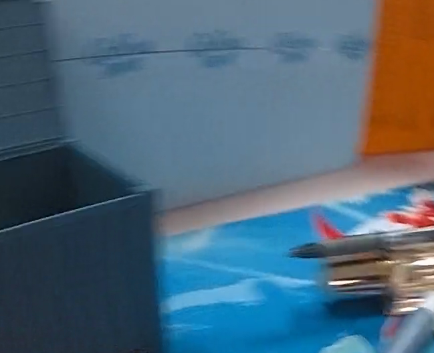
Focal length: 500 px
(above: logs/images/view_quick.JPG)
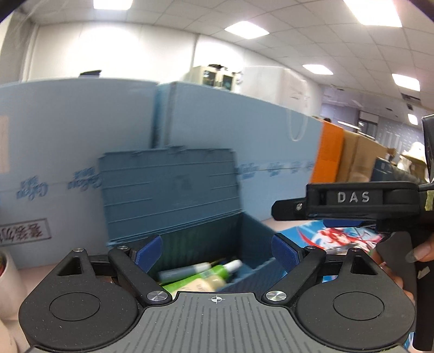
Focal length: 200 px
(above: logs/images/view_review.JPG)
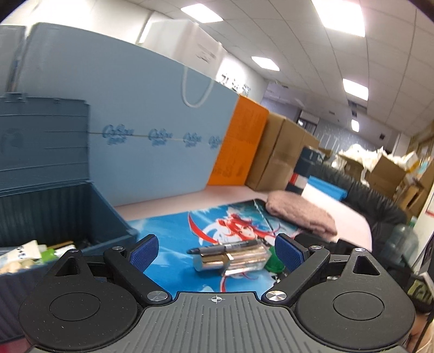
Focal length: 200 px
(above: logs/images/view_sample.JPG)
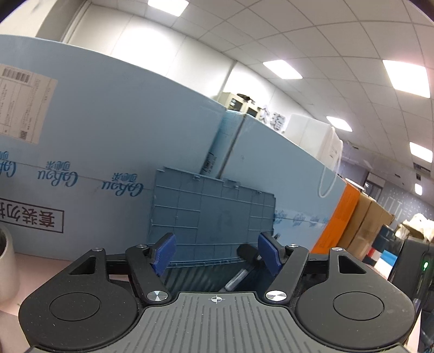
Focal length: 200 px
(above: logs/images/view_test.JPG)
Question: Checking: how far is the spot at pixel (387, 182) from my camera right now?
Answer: About 4759 mm

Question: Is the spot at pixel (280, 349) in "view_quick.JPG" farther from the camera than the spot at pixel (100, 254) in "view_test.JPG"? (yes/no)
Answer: Yes

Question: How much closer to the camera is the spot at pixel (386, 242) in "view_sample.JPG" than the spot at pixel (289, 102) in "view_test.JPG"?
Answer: 3371 mm

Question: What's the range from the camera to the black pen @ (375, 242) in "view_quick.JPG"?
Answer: About 277 mm

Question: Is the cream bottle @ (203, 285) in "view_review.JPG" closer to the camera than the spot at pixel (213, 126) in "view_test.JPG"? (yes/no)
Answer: Yes

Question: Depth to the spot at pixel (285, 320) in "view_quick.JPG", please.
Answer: About 279 mm

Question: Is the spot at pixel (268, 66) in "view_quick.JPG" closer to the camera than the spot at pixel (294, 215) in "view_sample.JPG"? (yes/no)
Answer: Yes

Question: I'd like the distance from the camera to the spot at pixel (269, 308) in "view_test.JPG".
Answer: About 53 mm

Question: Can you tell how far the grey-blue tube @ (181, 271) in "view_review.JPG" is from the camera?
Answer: About 257 mm

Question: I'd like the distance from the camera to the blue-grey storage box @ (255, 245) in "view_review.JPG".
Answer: About 304 mm

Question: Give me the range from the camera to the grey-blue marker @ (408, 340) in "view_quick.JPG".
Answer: About 237 mm

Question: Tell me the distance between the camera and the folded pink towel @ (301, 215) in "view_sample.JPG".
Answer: About 529 mm

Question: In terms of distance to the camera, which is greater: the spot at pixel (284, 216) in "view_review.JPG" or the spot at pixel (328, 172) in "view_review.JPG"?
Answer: The spot at pixel (328, 172) in "view_review.JPG"

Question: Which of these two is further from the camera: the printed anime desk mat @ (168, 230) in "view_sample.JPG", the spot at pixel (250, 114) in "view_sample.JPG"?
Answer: The spot at pixel (250, 114) in "view_sample.JPG"

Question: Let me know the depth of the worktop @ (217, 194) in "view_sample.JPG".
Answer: About 560 mm

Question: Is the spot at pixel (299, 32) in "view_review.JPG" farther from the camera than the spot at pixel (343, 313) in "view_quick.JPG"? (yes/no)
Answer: Yes

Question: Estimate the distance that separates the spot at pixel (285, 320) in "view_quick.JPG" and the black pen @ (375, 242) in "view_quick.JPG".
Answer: About 70 mm

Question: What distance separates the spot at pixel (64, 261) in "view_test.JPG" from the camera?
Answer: About 216 mm

